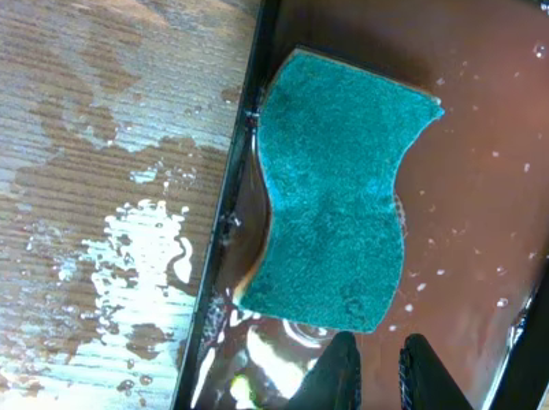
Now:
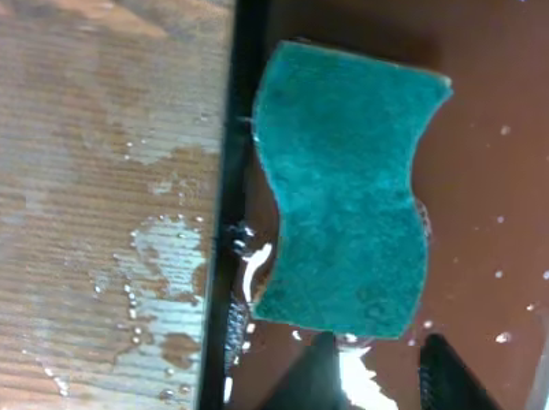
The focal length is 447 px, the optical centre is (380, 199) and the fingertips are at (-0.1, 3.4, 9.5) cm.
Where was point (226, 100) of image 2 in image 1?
[233, 98]
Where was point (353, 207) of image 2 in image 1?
[345, 209]
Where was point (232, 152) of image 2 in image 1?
[235, 148]
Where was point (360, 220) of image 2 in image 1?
[350, 222]
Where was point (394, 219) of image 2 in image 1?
[378, 222]
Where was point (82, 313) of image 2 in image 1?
[42, 301]
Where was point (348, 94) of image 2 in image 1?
[351, 105]
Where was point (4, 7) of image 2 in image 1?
out of view
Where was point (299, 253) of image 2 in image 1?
[288, 249]
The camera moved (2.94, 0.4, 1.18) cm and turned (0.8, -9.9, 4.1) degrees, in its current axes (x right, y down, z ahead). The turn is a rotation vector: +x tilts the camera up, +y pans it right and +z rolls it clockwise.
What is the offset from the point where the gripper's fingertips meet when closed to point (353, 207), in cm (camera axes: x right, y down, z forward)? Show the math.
In image 1: (345, 209)
Lens distortion: small
With the camera's turn undone = (345, 209) rotated by (-0.8, 9.9, -4.1) degrees = (423, 215)
Disparity in x = 423 - 353 = 70 px
Pixels from centre = 423 - 380 = 43 px
Depth = (focal length * move right - pixels from centre * move ahead) / disparity = (447 * 2.94 - 43 * 1.18) / 70 = (1314.18 - 50.74) / 70 = 1263.44 / 70 = 18.0 cm
Right of the camera = (x - centre x) * depth / focal length = (353 - 380) * 18.0 / 447 = -1.1 cm
Down from the camera = (y - centre y) * depth / focal length = (207 - 199) * 18.0 / 447 = 0.3 cm
Offset = (right, down, depth) - fingertips = (-1.1, 0.3, 18.0) - (-0.1, 3.4, 9.5) = (-1.0, -3.1, 8.5) cm
Between the fingers? no
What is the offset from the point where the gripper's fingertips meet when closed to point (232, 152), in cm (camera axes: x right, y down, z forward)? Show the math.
In image 1: (235, 148)
Lens distortion: small
With the camera's turn undone = (235, 148) rotated by (-0.8, 9.9, -4.1) degrees = (314, 164)
Disparity in x = 314 - 232 = 82 px
Pixels from centre = 314 - 380 = -66 px
Depth = (focal length * move right - pixels from centre * move ahead) / disparity = (447 * 2.94 - (-66) * 1.18) / 82 = (1314.18 - (-77.88)) / 82 = 1392.06 / 82 = 17.0 cm
Right of the camera = (x - centre x) * depth / focal length = (232 - 380) * 17.0 / 447 = -5.6 cm
Down from the camera = (y - centre y) * depth / focal length = (152 - 199) * 17.0 / 447 = -1.8 cm
Offset = (right, down, depth) - fingertips = (-5.6, -1.8, 17.0) - (-0.1, 3.4, 9.5) = (-5.5, -5.2, 7.5) cm
Between the fingers? no
